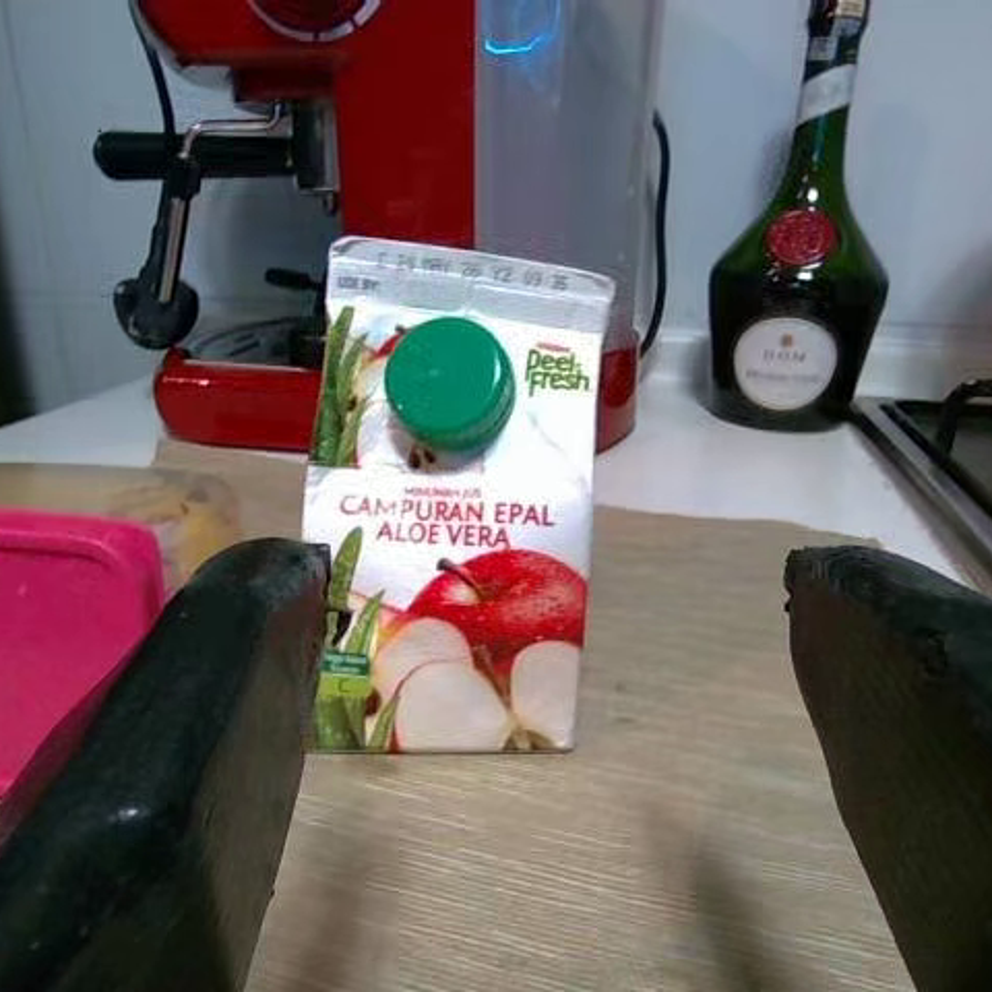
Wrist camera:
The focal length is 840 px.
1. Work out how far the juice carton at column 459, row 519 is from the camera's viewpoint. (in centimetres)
18.7 centimetres
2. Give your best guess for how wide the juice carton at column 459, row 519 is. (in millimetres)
65 millimetres
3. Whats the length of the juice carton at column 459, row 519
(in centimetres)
11.7 centimetres
